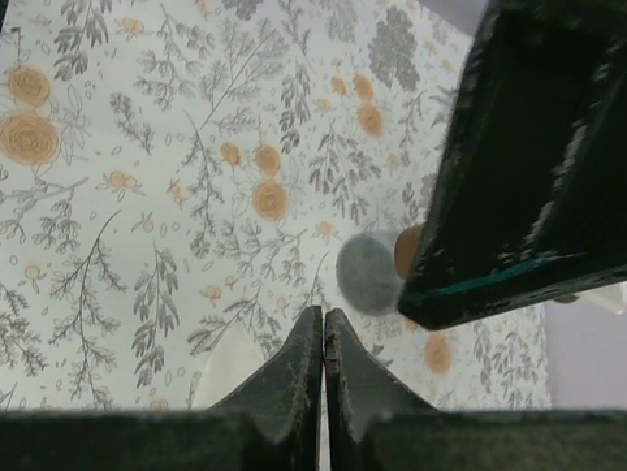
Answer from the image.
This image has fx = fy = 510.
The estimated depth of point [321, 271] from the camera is 20 inches.
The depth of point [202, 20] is 19 inches.
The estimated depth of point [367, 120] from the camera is 23 inches.
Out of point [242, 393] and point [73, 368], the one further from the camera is point [73, 368].
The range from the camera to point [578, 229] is 4 inches.
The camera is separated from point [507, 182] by 4 inches.
